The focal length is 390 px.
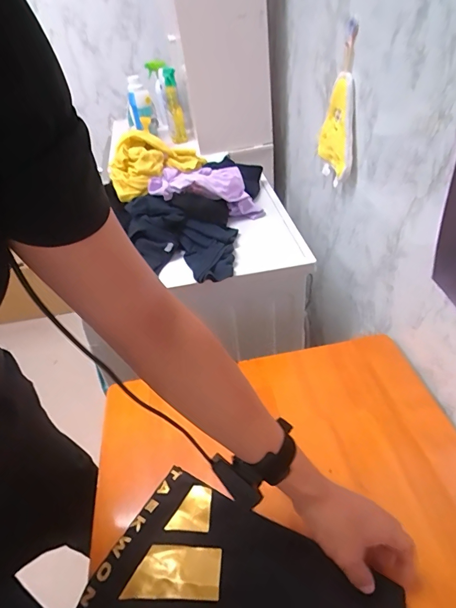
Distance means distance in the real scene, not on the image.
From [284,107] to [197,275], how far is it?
26.45 inches

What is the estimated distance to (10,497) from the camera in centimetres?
52.4

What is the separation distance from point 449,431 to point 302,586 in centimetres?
34.1

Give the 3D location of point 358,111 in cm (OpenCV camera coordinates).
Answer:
(25.3, -37.4, 75.3)

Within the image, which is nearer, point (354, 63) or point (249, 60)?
point (354, 63)

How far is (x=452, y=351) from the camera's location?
0.636 meters

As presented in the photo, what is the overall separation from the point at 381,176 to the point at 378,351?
13.27 inches

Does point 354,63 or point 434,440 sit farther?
point 354,63

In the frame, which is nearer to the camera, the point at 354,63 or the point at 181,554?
the point at 181,554

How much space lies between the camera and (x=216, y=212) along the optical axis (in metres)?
0.968

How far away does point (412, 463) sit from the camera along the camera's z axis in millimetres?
595

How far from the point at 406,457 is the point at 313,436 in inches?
5.68

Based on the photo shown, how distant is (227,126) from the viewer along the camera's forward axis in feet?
3.755

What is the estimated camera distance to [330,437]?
0.646m

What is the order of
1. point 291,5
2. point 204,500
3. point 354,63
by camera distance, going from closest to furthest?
1. point 204,500
2. point 354,63
3. point 291,5

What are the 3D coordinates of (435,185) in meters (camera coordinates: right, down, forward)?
(0.315, -0.180, 0.588)

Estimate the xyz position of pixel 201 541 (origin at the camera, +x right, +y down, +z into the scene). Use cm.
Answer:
(-3.7, 32.9, 53.6)

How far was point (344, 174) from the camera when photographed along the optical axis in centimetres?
84.0

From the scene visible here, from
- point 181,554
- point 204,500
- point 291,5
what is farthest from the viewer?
point 291,5

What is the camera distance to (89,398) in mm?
1903

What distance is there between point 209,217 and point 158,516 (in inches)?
26.00

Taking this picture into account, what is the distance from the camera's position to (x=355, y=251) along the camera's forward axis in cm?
93.9

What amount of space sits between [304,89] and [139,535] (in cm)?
106.4
